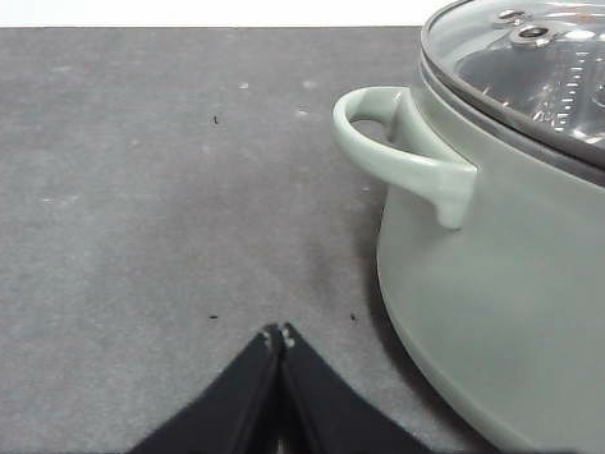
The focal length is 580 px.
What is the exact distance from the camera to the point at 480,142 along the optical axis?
192 mm

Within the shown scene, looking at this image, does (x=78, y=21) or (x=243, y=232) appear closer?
(x=243, y=232)

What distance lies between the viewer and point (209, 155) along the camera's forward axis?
17.54 inches

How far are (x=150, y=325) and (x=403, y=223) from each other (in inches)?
5.49

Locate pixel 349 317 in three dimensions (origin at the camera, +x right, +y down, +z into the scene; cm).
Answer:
(2.5, 4.8, 30.6)

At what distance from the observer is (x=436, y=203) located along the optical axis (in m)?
0.203

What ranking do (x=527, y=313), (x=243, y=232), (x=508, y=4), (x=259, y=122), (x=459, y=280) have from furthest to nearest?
(x=259, y=122) → (x=243, y=232) → (x=508, y=4) → (x=459, y=280) → (x=527, y=313)

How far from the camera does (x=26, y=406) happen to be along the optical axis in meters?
0.252

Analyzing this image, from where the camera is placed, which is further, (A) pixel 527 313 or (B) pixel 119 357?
(B) pixel 119 357

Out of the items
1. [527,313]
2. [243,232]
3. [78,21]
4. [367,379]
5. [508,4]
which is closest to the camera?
[527,313]

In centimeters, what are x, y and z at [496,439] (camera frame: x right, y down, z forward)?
(7.4, 8.1, 22.6)

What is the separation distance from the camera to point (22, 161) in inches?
16.78

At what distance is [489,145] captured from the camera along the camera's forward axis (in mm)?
188

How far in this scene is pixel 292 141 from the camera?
0.469m

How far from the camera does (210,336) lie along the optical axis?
0.290 meters

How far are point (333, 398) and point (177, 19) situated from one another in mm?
707

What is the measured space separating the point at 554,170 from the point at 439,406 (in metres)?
0.134

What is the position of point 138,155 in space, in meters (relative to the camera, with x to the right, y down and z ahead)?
(-0.126, -0.055, 0.442)

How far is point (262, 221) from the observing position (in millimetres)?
374

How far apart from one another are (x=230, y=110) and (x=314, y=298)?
0.839 feet

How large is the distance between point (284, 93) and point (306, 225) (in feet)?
0.716

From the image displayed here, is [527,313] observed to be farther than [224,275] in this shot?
No

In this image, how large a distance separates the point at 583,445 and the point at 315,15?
64.3cm
